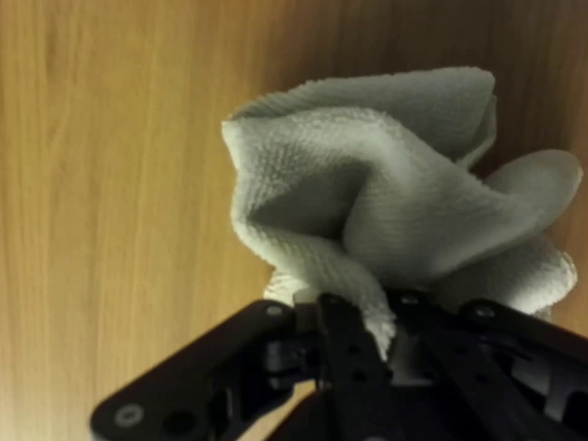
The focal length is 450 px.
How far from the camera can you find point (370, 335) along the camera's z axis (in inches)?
4.13

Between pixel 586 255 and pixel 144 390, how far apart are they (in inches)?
6.42

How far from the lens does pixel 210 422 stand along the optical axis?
0.297ft

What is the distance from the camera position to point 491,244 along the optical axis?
14.0 cm

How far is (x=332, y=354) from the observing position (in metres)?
0.097

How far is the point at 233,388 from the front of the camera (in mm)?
103

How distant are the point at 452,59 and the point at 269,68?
6.3cm

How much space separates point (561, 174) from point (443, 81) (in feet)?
0.158

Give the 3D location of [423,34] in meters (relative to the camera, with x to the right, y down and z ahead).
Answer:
(0.044, -0.063, 0.156)

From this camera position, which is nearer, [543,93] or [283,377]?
[283,377]

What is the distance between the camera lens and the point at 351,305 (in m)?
0.127

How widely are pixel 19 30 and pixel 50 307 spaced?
0.118 m

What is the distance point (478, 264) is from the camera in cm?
15.0

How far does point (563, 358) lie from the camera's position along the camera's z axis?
0.348 ft

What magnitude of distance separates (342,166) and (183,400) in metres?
0.083

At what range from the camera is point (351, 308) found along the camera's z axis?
0.125m

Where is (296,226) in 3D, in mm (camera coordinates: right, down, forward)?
(1, 2, 148)

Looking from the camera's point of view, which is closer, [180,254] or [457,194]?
[457,194]

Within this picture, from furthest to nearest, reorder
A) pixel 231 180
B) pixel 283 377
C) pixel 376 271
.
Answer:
pixel 231 180
pixel 376 271
pixel 283 377

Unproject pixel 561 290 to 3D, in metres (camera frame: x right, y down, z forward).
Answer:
(0.083, 0.022, 0.146)

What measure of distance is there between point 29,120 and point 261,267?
0.373ft

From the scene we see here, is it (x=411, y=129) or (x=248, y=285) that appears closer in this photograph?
(x=411, y=129)

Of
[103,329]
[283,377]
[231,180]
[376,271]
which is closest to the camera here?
[283,377]
